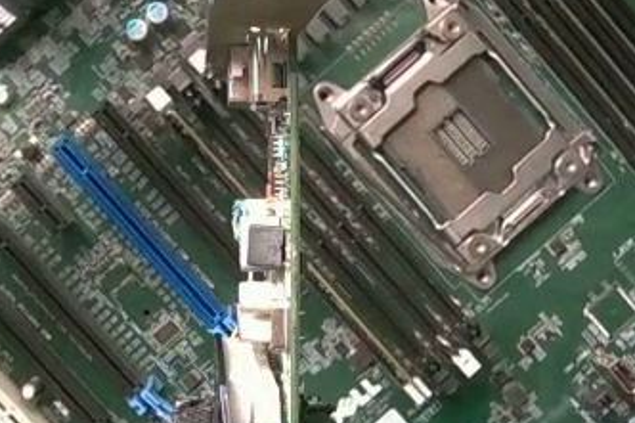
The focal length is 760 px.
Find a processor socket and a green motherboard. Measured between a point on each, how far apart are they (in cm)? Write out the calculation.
Processor socket: at (471, 146), depth ≈ 28.8 cm
Green motherboard: at (603, 326), depth ≈ 29.5 cm
Difference in the image plane ≈ 8.9 cm
Depth difference = 29.5 − 28.8 = 0.7 cm
Total distance = √(difference in the image plane² + depth difference²) = √(8.9² + 0.7²) = 8.9 cm
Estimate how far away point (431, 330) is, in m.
0.291
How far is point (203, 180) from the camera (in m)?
0.289
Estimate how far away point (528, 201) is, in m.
0.288
